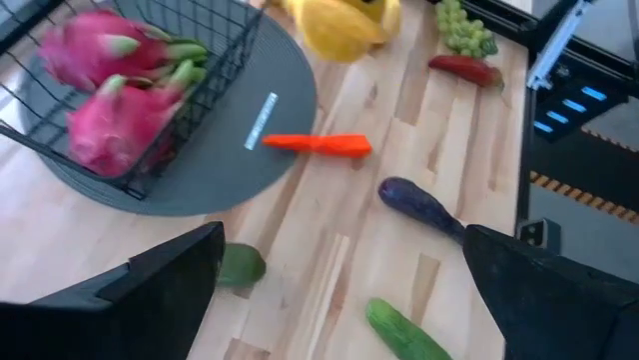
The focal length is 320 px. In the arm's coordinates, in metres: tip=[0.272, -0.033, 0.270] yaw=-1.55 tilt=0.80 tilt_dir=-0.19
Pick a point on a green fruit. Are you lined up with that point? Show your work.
Green fruit: pixel (243, 270)
Where the gripper would land if lowered straight down: (277, 304)
Error right in the picture ≈ -0.040 m
Error up in the picture ≈ 0.030 m
Picture right, in the arm's axes = (cos(yaw), sin(yaw)) = (cos(-1.55), sin(-1.55)) = (0.021, -1.000)
Picture up, in the arm's axes = (-sin(yaw), cos(yaw)) = (1.000, 0.021)
Move = error right × picture right + error up × picture up = -0.040 × (0.021, -1.000) + 0.030 × (1.000, 0.021) = (0.029, 0.041) m
Goal = tip + move = (0.272, -0.033) + (0.029, 0.041) = (0.301, 0.008) m
Length of the move = √(0.029² + 0.041²) = 0.050 m
Lined up (within 0.02 m)? 0.050 ≥ 0.02, so no
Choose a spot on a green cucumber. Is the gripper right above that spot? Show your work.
Green cucumber: pixel (409, 341)
Where the gripper would land if lowered straight down: (277, 304)
Error right in the picture ≈ 0.143 m
Error up in the picture ≈ -0.038 m
Picture right, in the arm's axes = (cos(yaw), sin(yaw)) = (cos(-1.55), sin(-1.55)) = (0.021, -1.000)
Picture up, in the arm's axes = (-sin(yaw), cos(yaw)) = (1.000, 0.021)
Move = error right × picture right + error up × picture up = 0.143 × (0.021, -1.000) + (-0.038) × (1.000, 0.021) = (-0.035, -0.144) m
Goal = tip + move = (0.272, -0.033) + (-0.035, -0.144) = (0.237, -0.177) m
Length of the move = √((-0.035)² + (-0.144)²) = 0.148 m
Lined up (within 0.02 m)? 0.148 ≥ 0.02, so no
